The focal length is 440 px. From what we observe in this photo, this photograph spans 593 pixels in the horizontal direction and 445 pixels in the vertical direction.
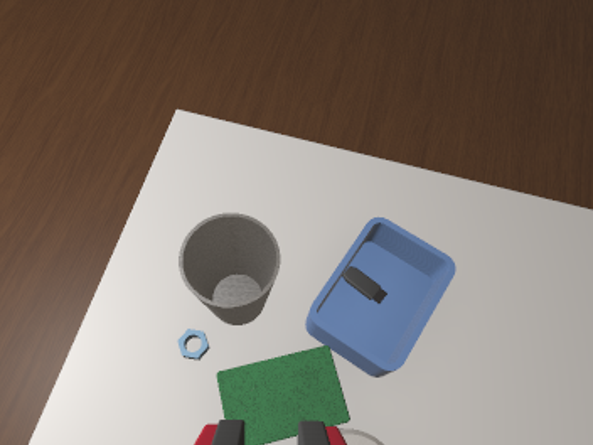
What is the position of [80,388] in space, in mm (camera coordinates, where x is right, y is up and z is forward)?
(-202, -156, 390)

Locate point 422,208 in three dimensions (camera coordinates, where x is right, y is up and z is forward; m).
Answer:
(0.138, 0.013, 0.499)

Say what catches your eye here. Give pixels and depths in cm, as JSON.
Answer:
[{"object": "tray", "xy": [389, 317], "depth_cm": 43.7}, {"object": "nut", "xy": [187, 337], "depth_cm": 40.8}, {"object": "cup", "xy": [229, 265], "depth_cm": 42.7}, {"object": "plug", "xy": [364, 284], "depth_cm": 44.3}, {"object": "sponge", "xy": [283, 395], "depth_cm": 36.5}]

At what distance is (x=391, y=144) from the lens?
1.32 m

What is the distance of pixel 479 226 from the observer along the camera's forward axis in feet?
1.62

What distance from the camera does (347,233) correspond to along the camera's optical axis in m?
0.48

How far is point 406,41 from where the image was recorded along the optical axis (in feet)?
4.94

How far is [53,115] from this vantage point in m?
1.29

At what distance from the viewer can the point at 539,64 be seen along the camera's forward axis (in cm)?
149.5

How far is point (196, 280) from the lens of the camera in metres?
0.37

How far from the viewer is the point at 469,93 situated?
1.43m
